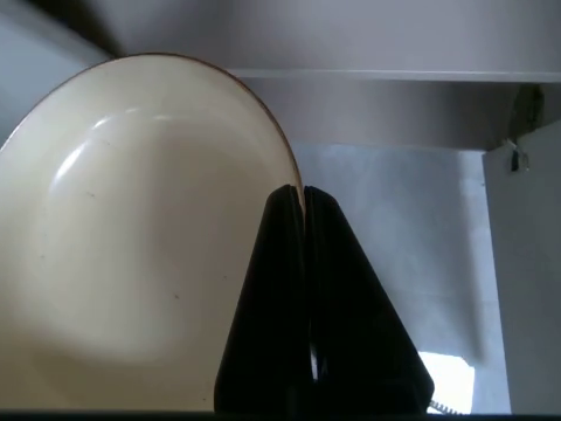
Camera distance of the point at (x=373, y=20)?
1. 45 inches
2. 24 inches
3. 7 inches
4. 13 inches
4
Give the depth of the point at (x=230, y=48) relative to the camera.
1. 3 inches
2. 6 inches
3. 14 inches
3
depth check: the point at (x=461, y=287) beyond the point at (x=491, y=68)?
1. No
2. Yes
2
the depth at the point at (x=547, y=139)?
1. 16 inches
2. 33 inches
1
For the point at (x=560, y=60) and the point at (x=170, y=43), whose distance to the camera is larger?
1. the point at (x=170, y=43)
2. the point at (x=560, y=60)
1
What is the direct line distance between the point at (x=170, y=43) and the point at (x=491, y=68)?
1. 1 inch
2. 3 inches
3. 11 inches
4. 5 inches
3
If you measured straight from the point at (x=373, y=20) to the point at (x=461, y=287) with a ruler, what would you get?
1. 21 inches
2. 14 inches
1
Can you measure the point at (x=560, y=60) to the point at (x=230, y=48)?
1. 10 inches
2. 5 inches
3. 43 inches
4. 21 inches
1
